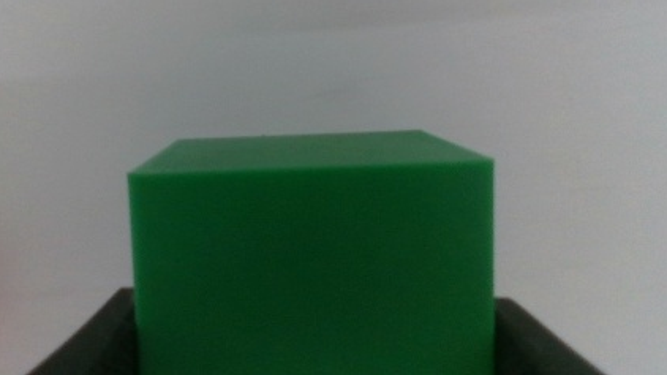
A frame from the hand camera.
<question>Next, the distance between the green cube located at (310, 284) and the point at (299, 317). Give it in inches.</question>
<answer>0.2 in</answer>
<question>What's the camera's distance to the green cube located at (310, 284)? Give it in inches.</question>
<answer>4.7 in</answer>
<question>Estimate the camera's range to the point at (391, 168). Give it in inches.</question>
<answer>4.7 in</answer>
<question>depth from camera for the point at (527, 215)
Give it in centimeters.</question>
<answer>24.8 cm</answer>
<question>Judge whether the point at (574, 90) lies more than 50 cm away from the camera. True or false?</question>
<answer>false</answer>
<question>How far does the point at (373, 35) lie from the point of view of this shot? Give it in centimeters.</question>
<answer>23.9 cm</answer>
